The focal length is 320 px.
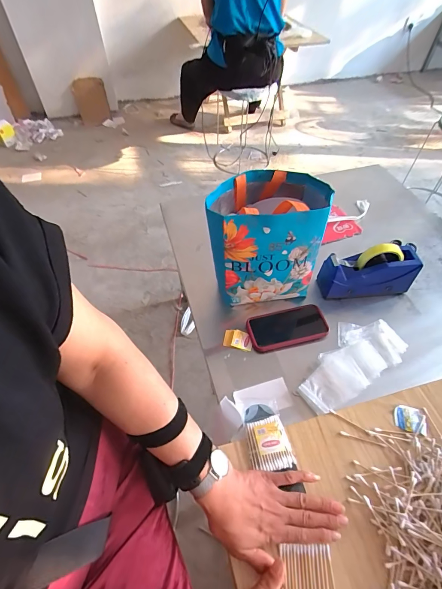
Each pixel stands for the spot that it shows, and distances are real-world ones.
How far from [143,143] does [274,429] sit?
222.0cm

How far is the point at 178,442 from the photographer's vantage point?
14.81 inches

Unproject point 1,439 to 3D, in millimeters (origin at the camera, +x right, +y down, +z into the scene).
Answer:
(-132, 87, 190)

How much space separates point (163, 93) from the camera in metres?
2.397

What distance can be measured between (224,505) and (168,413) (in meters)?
0.138

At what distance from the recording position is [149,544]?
1.213ft

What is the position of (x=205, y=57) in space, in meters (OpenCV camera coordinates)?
(-0.082, -1.244, 1.651)

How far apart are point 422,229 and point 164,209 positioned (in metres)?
0.780

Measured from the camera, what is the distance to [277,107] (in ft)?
7.510

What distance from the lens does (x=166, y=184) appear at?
1903 mm

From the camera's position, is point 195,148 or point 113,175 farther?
point 195,148

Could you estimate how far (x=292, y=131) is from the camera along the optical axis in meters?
2.357

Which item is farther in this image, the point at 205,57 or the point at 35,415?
the point at 205,57

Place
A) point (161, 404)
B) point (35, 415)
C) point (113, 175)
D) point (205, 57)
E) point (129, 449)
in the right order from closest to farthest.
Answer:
point (35, 415)
point (161, 404)
point (129, 449)
point (205, 57)
point (113, 175)

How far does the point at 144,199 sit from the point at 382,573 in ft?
5.741

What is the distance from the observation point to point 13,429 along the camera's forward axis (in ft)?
0.644

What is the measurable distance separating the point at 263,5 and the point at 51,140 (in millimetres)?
1676

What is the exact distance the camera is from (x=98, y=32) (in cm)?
204.5

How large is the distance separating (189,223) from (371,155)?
1.814 meters

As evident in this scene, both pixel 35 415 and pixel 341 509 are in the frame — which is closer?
pixel 35 415

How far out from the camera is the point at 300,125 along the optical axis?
2.370 metres

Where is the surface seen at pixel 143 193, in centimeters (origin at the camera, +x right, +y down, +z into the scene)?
(-44.4, -57.3, 179.6)

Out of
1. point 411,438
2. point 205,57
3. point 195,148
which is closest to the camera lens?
point 411,438
